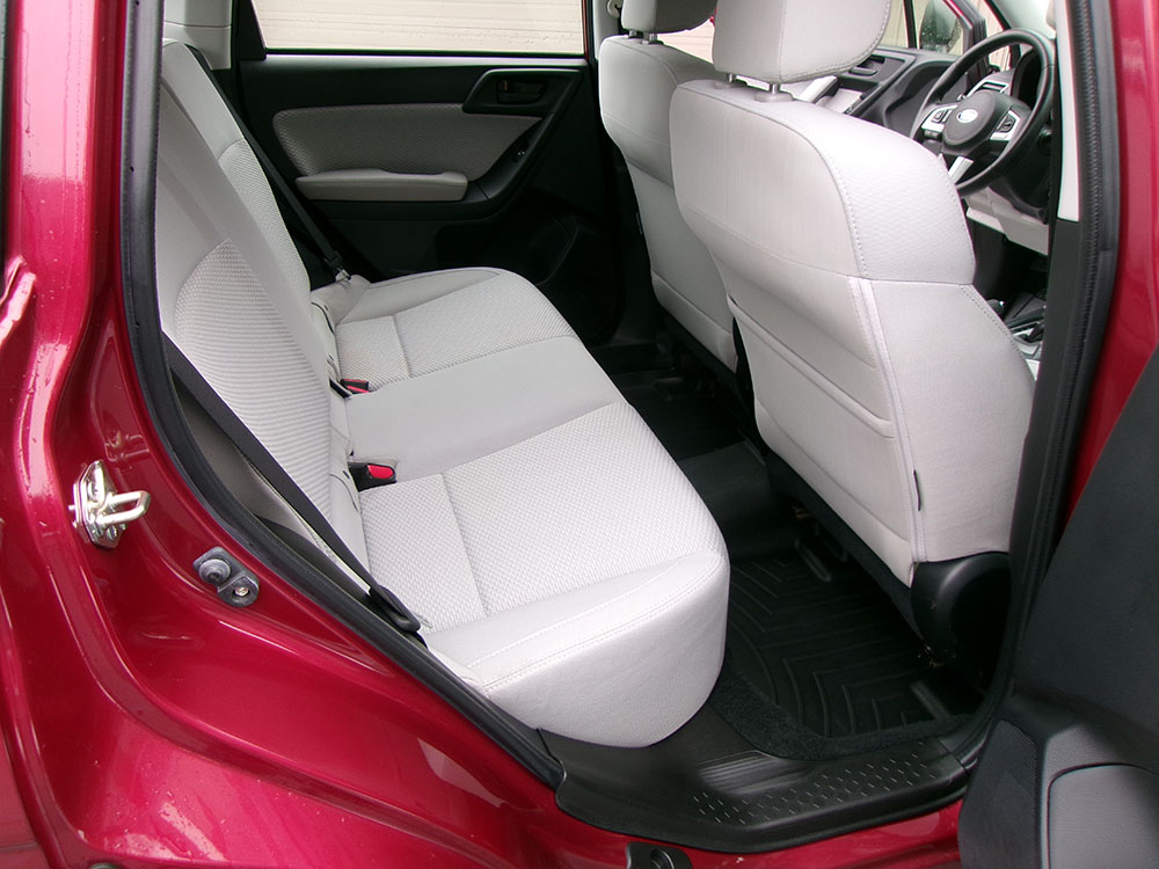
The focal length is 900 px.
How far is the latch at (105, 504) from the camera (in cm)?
66.5
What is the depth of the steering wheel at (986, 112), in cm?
200.7
